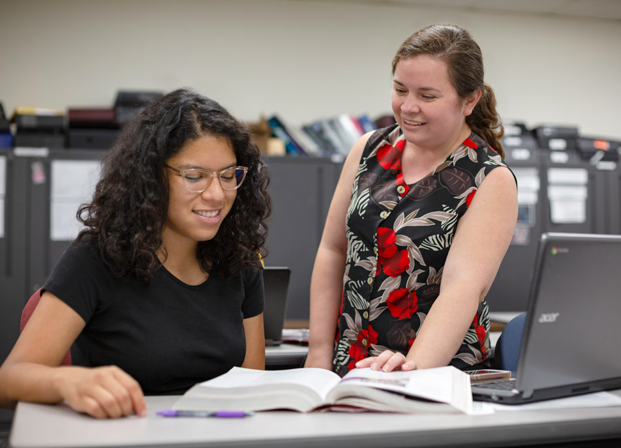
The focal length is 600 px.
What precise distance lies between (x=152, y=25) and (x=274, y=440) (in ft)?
12.0

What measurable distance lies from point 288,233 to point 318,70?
1.41 meters

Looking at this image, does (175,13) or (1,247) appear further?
(175,13)

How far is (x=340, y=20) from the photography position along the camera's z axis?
424 centimetres

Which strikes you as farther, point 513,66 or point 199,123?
point 513,66

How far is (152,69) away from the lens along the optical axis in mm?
3926

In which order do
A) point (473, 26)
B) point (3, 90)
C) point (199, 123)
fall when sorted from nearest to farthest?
point (199, 123), point (3, 90), point (473, 26)

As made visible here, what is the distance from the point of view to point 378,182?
1.46 meters

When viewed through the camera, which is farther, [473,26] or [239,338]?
[473,26]

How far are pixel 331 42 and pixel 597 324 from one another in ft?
11.6

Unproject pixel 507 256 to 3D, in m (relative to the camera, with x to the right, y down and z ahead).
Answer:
(1.20, 0.20, 3.63)

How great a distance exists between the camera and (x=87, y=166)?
3.14 meters

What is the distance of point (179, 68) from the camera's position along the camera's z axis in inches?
156

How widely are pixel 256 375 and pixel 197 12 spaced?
344 cm

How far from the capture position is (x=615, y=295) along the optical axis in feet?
3.35

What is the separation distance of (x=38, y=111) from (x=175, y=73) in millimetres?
1014

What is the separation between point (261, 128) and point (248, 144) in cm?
210

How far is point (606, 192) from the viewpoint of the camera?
12.6 feet

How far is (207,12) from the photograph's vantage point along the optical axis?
13.2 ft

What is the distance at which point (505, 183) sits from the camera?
1.33 m

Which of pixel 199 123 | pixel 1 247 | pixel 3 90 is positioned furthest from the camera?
pixel 3 90

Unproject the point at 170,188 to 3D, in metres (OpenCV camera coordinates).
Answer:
(-0.28, -0.07, 1.20)

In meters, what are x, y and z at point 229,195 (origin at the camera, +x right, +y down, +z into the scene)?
(-0.17, -0.06, 1.25)
